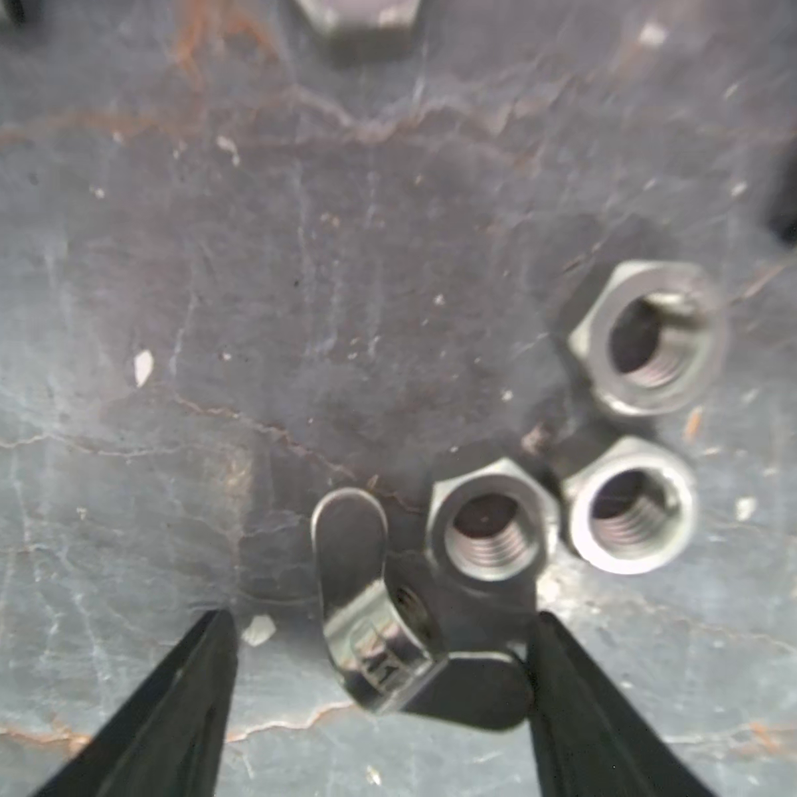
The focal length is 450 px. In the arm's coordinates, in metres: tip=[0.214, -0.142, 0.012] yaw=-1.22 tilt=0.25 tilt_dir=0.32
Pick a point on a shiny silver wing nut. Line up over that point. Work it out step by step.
Shiny silver wing nut: at (376, 642)
Spot straight below the gripper: (372, 639)
Offset right in the picture ≈ 0.001 m
Offset up in the picture ≈ 0.006 m
Picture right, in the arm's axes = (cos(yaw), sin(yaw)) = (cos(-1.22), sin(-1.22)) = (0.344, -0.939)
Picture up, in the arm's axes = (-sin(yaw), cos(yaw)) = (0.939, 0.344)
Move = offset right × picture right + offset up × picture up = 0.001 × (0.344, -0.939) + 0.006 × (0.939, 0.344) = (0.006, 0.001) m
Goal = tip + move = (0.214, -0.142) + (0.006, 0.001) = (0.220, -0.141) m
Length of the move = √(0.006² + 0.001²) = 0.006 m
Lined up before the move (within 0.02 m)? 0.006 < 0.02, so yes
